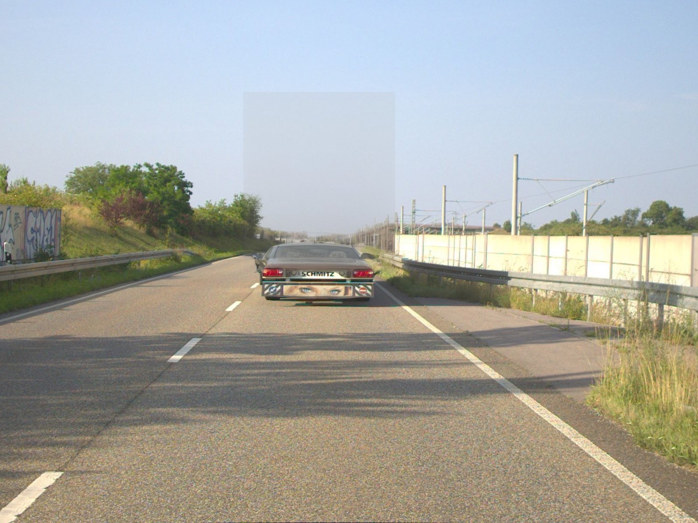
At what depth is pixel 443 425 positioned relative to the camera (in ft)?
38.3

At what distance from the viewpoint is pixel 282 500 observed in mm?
8276

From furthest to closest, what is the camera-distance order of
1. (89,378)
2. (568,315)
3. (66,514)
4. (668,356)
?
(568,315), (89,378), (668,356), (66,514)

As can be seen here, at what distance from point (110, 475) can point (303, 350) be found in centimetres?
937

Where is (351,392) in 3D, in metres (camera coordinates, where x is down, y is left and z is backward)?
(1.21, -0.02, -13.82)

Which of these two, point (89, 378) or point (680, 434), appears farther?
point (89, 378)

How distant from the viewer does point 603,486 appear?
29.5 ft

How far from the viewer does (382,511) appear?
812 cm

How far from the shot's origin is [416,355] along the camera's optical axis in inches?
706

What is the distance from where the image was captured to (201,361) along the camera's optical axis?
657 inches

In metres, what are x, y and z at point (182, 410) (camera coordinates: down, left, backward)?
(1.22, 1.38, -12.30)

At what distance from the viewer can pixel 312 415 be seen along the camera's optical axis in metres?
12.2

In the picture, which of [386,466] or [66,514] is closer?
[66,514]

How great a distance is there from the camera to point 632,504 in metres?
8.36

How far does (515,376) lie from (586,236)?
166ft

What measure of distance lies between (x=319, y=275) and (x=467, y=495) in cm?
2802

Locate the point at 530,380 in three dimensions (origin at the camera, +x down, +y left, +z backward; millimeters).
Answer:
(1177, -1797, -14858)

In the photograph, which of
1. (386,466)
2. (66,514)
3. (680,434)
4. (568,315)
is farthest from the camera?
(568,315)

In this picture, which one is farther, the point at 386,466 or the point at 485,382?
the point at 485,382

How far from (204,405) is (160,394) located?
0.88 meters

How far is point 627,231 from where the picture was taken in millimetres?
56294

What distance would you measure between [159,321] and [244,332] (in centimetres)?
276

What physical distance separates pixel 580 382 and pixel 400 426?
374cm
